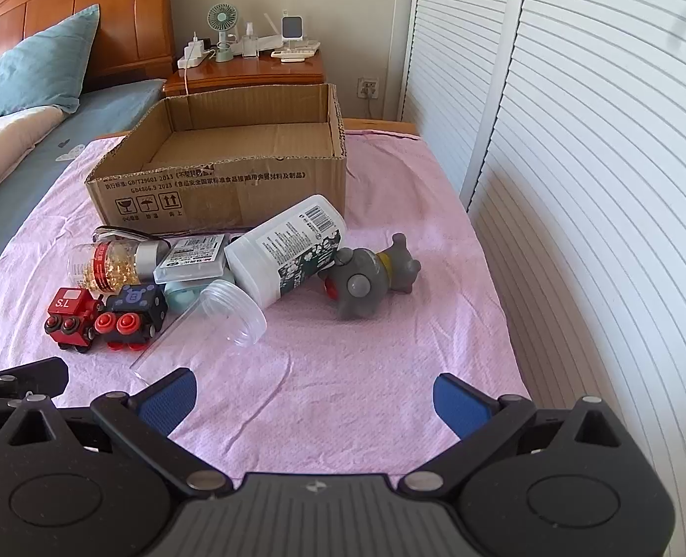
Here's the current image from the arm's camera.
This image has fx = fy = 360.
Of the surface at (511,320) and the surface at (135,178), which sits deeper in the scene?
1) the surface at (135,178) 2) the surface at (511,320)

2

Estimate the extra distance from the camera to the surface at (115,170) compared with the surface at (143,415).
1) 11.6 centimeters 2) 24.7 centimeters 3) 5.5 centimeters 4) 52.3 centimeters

2

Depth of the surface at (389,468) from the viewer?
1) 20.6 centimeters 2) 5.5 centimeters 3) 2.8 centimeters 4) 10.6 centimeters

1

